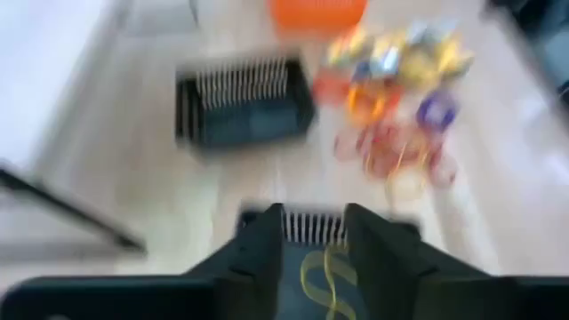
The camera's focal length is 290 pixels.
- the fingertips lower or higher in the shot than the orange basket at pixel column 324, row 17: lower
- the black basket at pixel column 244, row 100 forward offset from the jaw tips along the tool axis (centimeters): 30
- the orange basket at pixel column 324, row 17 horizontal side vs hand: right
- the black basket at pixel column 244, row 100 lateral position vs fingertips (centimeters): 7 to the left
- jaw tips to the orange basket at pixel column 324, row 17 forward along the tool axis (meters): 0.38
